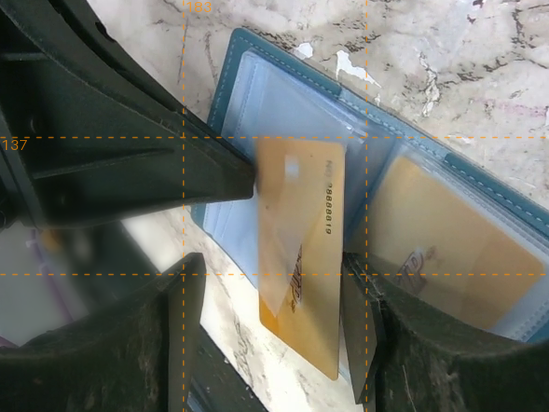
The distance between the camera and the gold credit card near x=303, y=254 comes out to 151 mm.
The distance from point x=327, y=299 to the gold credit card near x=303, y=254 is 19 mm.
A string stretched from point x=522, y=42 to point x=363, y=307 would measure 81 mm.
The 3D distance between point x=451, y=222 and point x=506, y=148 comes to 26 mm.
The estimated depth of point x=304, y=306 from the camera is 154 mm.
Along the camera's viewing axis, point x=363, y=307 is 101 mm out.
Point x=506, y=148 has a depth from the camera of 111 mm.
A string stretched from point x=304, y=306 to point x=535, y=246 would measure 81 mm.
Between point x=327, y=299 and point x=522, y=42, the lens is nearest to point x=522, y=42.
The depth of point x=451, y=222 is 120 mm.
